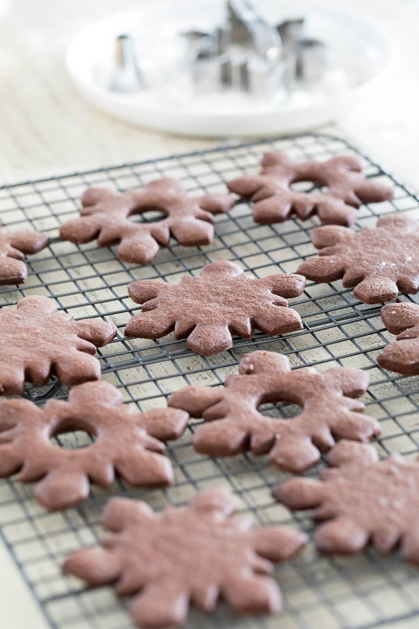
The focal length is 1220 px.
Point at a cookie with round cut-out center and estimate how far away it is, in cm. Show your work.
Pixel: (279, 432)
Opposite edges: (169, 405), (371, 417)
Apparent span = √((371 - 169)² + (417 - 405)²) = 202 px
Physical span ≈ 7.1 cm
Depth = focal length × physical span / apparent span = 1220 × 7.1 / 202 = 42.9 cm
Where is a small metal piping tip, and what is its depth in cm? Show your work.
Pixel: (125, 67)
Opposite edges: (124, 34), (125, 92)
Apparent span = √((125 - 124)² + (92 - 34)²) = 58 px
Physical span ≈ 3.4 cm
Depth = focal length × physical span / apparent span = 1220 × 3.4 / 58 = 71.5 cm
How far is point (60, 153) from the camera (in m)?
0.68
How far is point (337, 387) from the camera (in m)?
0.44
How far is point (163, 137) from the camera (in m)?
0.69
